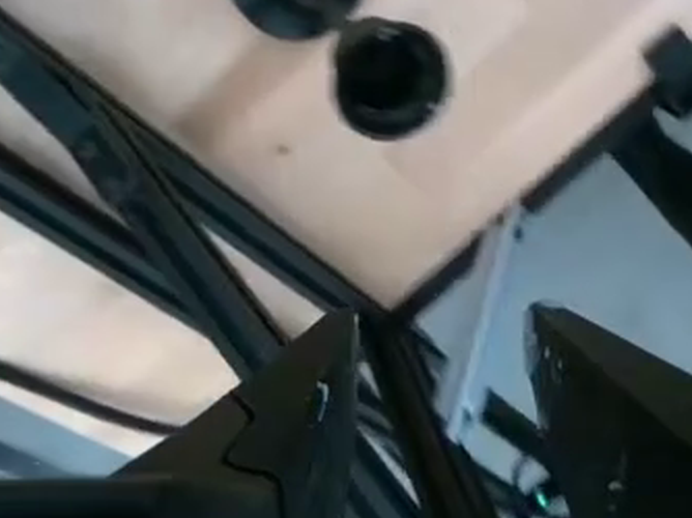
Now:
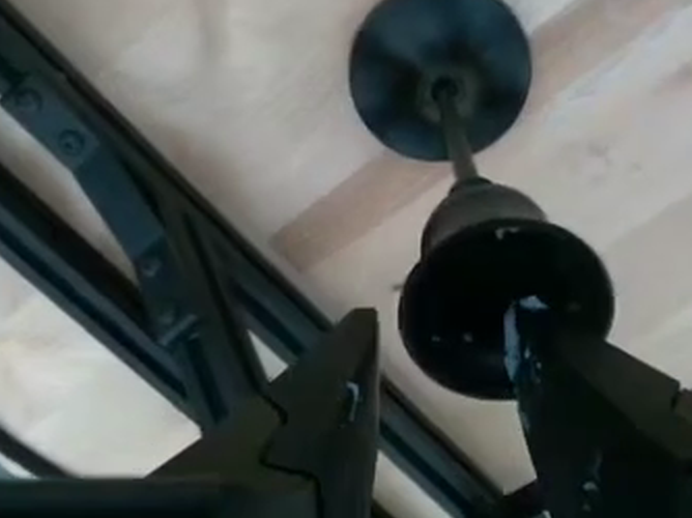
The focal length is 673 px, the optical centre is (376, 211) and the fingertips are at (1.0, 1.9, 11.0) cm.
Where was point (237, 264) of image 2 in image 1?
[155, 146]
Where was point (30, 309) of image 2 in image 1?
out of view
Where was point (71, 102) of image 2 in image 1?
out of view
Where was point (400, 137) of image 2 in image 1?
[274, 23]
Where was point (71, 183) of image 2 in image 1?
out of view
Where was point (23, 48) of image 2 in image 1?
out of view
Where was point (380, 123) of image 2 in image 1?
[256, 12]
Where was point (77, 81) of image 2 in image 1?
out of view
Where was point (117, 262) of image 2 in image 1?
[41, 161]
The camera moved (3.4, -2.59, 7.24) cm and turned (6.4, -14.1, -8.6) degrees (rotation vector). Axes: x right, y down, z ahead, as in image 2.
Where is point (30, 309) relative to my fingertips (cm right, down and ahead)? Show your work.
Same point in image 1: out of view, so can't triangulate
Estimated depth ≈ 30.3 cm
Right of the camera = (x − centre x) × depth ÷ focal length = (30 − 376) × 30.3 ÷ 673 = -15.6 cm
Down from the camera = (y − centre y) × depth ÷ focal length = (309 − 211) × 30.3 ÷ 673 = 4.4 cm
Offset = (right, down, depth) − fingertips = (-15.6, 4.4, 30.3) − (1.0, 1.9, 11.0) = (-16.6, 2.5, 19.3) cm
If I closed now, would that point be between the fingertips? no
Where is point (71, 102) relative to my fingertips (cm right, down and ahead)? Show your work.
Same point in image 1: out of view, so can't triangulate
Estimated depth ≈ 24.9 cm
Right of the camera = (x − centre x) × depth ÷ focal length = (71 − 376) × 24.9 ÷ 673 = -11.3 cm
Down from the camera = (y − centre y) × depth ÷ focal length = (102 − 211) × 24.9 ÷ 673 = -4.0 cm
Offset = (right, down, depth) − fingertips = (-11.3, -4.0, 24.9) − (1.0, 1.9, 11.0) = (-12.3, -5.9, 13.9) cm
If I closed now, would that point be between the fingertips? no
